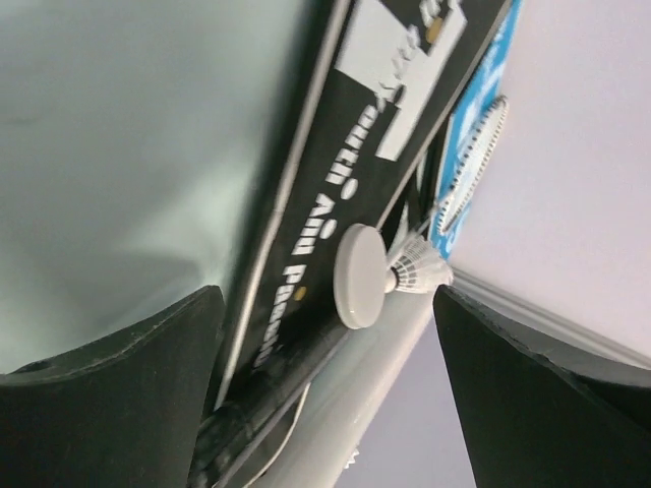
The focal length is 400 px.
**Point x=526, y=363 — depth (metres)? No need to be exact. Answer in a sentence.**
Point x=526, y=363 has a depth from the camera of 0.08 metres.

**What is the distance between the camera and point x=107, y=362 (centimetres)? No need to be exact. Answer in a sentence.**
Looking through the camera, point x=107, y=362 is about 8 centimetres away.

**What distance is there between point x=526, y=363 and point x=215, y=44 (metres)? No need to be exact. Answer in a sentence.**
A string stretched from point x=526, y=363 to point x=215, y=44 would measure 0.11 metres.

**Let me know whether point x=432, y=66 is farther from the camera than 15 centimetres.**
yes

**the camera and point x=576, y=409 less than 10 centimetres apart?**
yes

